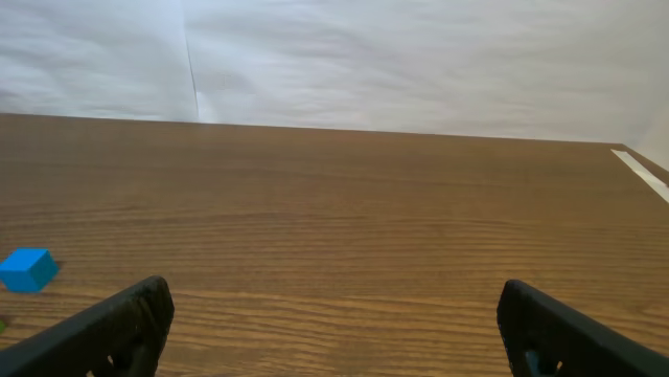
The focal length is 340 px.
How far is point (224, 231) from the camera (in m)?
0.385
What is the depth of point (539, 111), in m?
0.628
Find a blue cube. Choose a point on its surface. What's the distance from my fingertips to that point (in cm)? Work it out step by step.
Where the fingertips would meet: at (333, 297), depth: about 9.9 cm
Blue cube: at (25, 269), depth: about 28.8 cm
Ahead = object depth - fingertip depth = 28.8 - 9.9 = 18.9 cm
Right of the fingertips: about -26.1 cm
Down from the fingertips: about 3.5 cm
Straight-line distance = sqrt(ahead^2 + right^2 + down^2) = sqrt(18.9^2 + (-26.1)^2 + 3.5^2) = 32.4 cm
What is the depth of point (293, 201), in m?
0.442
